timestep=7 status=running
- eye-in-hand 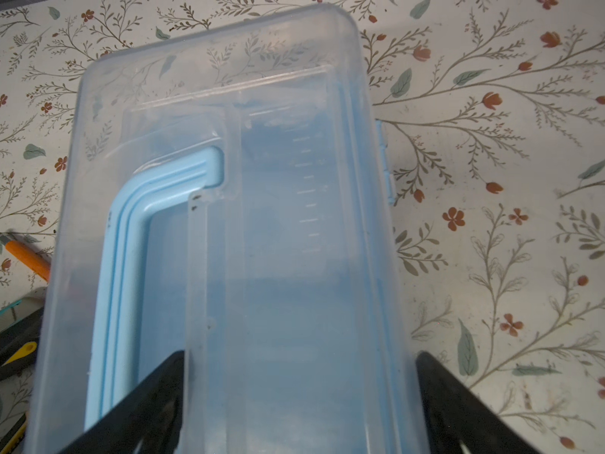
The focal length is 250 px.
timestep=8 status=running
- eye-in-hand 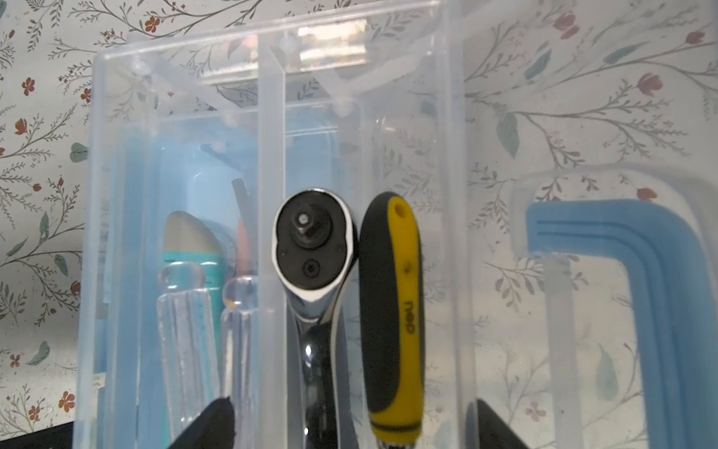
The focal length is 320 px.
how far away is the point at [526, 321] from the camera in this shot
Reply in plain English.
Somewhere near 23.1 cm.

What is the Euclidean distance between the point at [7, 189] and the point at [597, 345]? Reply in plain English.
About 53.0 cm apart.

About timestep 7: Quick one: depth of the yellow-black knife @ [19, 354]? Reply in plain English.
Roughly 22.1 cm.

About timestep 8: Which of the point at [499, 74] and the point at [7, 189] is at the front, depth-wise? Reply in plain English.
It looks like the point at [499, 74] is nearer.

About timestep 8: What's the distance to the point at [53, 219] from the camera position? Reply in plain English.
Roughly 29.9 cm from the viewpoint.

